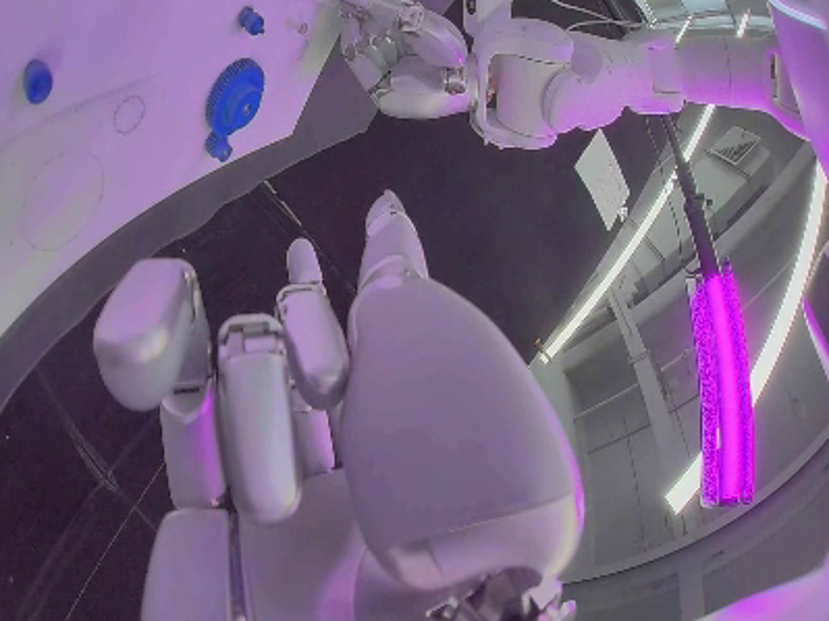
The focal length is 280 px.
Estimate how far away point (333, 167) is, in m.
0.918
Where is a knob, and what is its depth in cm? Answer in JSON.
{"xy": [235, 98], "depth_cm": 19.2}
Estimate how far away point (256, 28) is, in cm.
15.7
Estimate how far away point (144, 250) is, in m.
0.225
